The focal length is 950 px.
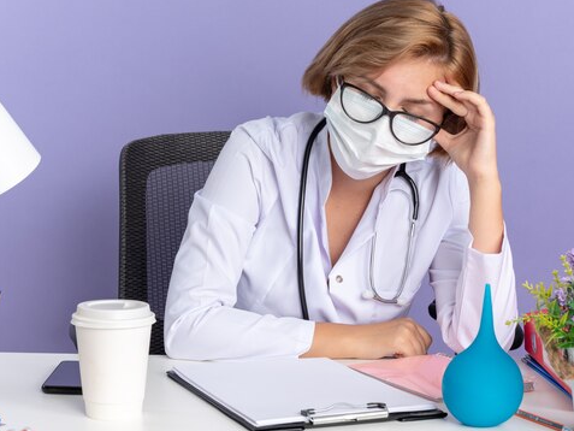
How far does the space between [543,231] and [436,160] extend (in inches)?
30.5

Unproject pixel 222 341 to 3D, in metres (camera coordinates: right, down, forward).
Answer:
(-0.10, 0.19, 1.45)

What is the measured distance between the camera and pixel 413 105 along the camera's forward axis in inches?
64.3

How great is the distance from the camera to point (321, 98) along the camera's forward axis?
73.5 inches

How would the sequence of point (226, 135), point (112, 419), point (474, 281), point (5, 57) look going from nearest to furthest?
point (112, 419)
point (474, 281)
point (226, 135)
point (5, 57)

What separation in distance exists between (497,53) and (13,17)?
1.24 meters

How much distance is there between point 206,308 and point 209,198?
23 centimetres

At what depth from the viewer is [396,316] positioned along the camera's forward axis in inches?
70.4

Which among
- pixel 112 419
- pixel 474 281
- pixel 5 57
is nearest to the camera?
pixel 112 419

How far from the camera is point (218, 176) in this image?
1.70 metres

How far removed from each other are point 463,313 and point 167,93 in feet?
3.77

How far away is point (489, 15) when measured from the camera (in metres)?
2.44

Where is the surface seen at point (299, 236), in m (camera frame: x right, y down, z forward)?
(0.02, 0.04, 1.71)

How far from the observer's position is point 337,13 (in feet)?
7.98

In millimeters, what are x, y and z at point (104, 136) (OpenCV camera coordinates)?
(-471, -203, 2439)

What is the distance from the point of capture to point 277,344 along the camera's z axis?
1.46 metres

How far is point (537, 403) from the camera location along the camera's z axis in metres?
1.26

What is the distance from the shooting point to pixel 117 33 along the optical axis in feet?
7.92

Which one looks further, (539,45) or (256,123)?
(539,45)

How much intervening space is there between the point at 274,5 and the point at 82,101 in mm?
552

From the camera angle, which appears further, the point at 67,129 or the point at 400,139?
the point at 67,129

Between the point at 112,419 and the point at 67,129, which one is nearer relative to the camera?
the point at 112,419

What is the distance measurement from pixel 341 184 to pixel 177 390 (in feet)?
2.22
